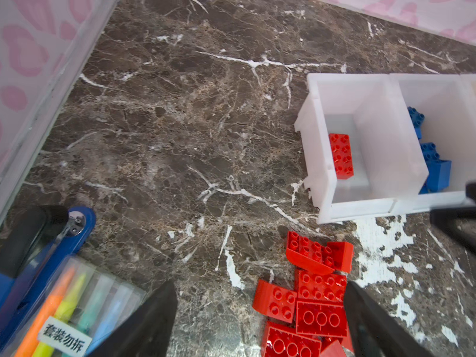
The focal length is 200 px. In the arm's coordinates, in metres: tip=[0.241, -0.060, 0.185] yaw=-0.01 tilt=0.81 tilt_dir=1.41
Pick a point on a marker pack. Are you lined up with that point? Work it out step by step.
Marker pack: pixel (66, 309)
Going straight down, the gripper lands at: (237, 265)
Error right in the image ≈ -0.182 m
Error up in the image ≈ -0.040 m
Image right, in the arm's axes = (cos(yaw), sin(yaw)) = (cos(-0.01), sin(-0.01)) = (1.000, -0.010)
Image up, in the arm's axes = (-sin(yaw), cos(yaw)) = (0.010, 1.000)
Move = error right · image right + error up · image up = -0.182 · (1.000, -0.010) + (-0.040) · (0.010, 1.000) = (-0.182, -0.038) m
Target = tip + move = (0.241, -0.060) + (-0.182, -0.038) = (0.059, -0.098) m
Length of the move = √((-0.182)² + (-0.038)²) = 0.186 m
Lined up (within 0.02 m)? 0.186 ≥ 0.02, so no
